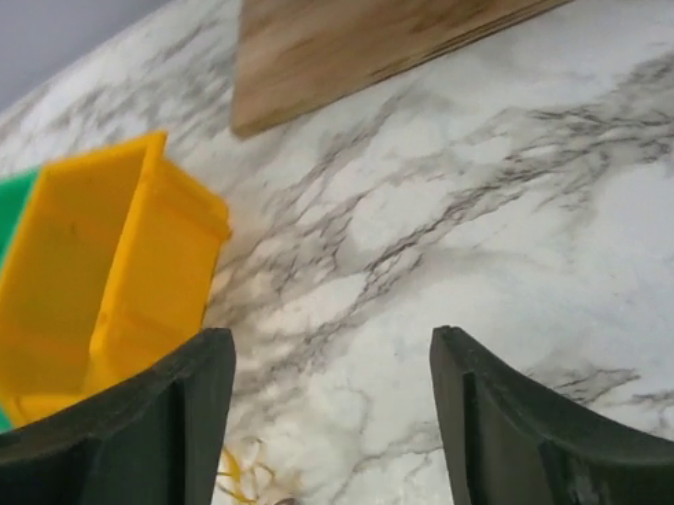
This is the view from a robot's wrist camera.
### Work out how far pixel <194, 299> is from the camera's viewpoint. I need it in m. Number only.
0.35

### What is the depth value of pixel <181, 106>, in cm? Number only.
49

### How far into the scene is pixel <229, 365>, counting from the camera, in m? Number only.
0.15

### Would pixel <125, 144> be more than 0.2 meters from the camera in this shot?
yes

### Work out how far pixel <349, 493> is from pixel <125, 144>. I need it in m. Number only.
0.25

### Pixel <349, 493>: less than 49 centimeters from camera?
yes

